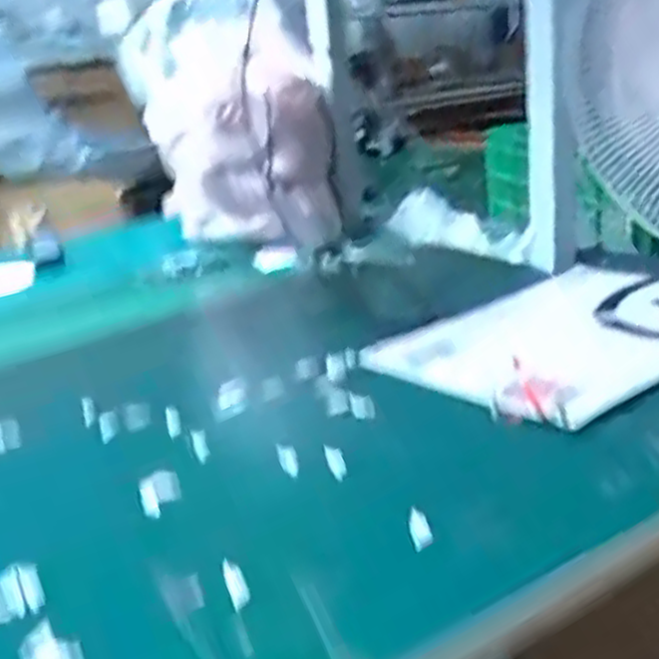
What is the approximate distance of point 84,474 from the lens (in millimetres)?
659

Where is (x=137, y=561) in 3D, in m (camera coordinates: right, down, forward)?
(-0.176, 0.212, 0.711)

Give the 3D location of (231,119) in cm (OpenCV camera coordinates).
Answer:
(-13.0, -28.0, 105.8)

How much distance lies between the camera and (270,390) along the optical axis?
2.221ft

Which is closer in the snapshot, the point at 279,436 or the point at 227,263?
the point at 279,436

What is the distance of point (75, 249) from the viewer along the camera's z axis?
1201 millimetres

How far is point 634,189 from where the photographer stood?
82.2 centimetres

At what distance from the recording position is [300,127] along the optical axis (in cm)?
113.7

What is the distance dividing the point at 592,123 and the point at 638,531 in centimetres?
52.5

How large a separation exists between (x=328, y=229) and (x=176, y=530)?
1.870 feet

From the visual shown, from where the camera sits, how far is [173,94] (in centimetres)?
112.4

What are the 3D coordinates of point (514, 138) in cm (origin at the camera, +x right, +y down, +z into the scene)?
(39.1, -40.3, 166.5)

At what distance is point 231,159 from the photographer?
3.580ft

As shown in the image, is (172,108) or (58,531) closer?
(58,531)

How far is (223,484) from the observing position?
704 millimetres

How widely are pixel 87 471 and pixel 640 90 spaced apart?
64.0 centimetres

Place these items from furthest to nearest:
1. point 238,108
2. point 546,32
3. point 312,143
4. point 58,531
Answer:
point 312,143 → point 238,108 → point 546,32 → point 58,531

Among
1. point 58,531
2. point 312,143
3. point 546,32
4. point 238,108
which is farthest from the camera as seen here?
point 312,143

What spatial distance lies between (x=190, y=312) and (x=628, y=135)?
51.9cm

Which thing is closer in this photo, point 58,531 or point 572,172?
point 58,531

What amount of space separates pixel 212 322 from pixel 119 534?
31.3 centimetres

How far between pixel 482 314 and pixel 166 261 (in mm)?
513

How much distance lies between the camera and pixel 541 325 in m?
0.769
